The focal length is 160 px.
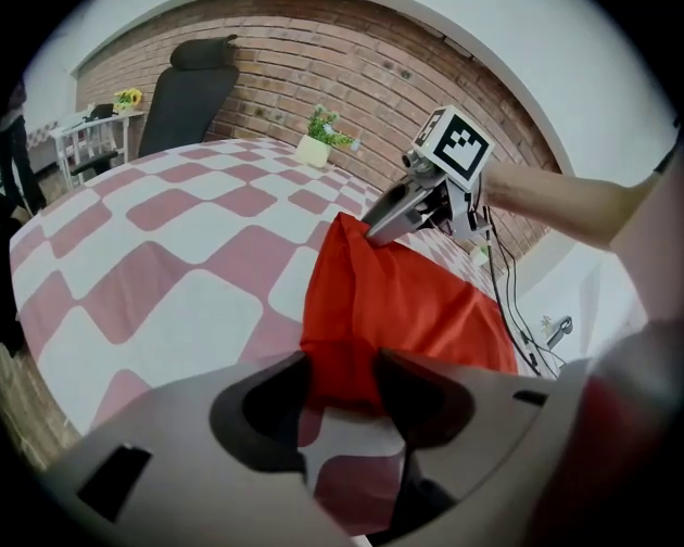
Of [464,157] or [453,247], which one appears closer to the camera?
[464,157]

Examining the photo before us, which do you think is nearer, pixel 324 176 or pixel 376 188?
pixel 324 176

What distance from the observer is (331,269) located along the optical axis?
14.8 centimetres

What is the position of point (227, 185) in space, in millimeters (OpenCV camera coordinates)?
(-172, -134, 200)

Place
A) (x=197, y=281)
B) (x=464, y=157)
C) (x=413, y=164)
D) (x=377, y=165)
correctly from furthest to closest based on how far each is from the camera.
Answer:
1. (x=377, y=165)
2. (x=413, y=164)
3. (x=464, y=157)
4. (x=197, y=281)

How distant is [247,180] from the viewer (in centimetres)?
23.2

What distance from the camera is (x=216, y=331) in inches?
3.62

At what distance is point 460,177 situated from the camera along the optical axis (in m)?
0.136

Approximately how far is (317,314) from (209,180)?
25.8cm

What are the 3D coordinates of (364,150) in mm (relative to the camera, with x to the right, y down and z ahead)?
(86, -474, 541)

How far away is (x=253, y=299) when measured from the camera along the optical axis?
0.396 ft

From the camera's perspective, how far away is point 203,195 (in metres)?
0.163

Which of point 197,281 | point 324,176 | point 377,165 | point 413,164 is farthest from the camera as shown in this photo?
point 377,165

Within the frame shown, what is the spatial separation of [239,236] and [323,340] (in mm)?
134

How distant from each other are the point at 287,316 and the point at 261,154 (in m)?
0.441

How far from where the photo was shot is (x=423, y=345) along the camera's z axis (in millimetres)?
138

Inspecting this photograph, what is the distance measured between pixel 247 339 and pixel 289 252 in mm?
101

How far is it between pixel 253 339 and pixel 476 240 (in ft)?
3.162

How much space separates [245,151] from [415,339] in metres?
0.518

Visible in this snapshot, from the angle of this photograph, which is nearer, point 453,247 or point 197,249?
point 197,249

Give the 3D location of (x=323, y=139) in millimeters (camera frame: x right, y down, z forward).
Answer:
(-54, -387, 394)

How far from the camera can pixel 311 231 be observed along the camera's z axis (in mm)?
216

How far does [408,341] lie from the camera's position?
0.444 ft
